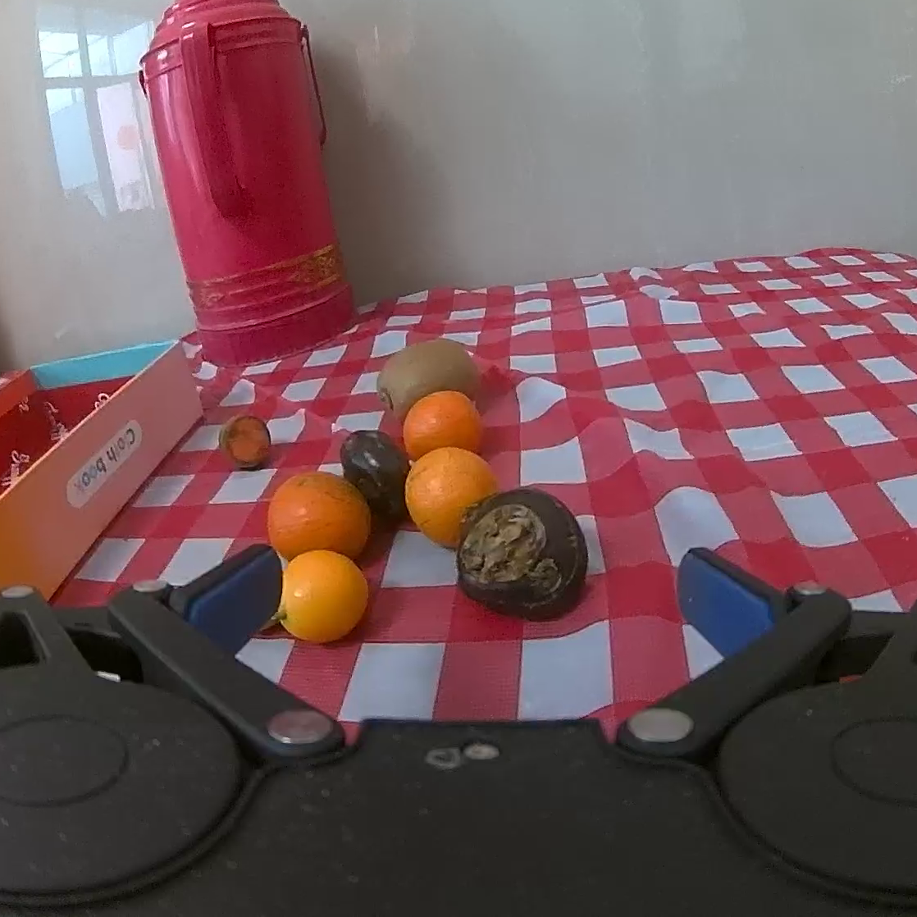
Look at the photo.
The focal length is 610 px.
If the dark fruit at pixel 522,555 were put where the kiwi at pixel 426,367 is and the kiwi where the dark fruit at pixel 522,555 is, would the kiwi be moving away from the camera?
=> no
Which side edge, right or left, could the colourful box at pixel 80,440 reach only after the longer sideways trip?
=> right
At a constant speed, which of the dark fruit at pixel 522,555 or the kiwi would the camera reach sooner if heading straight for it?
=> the dark fruit
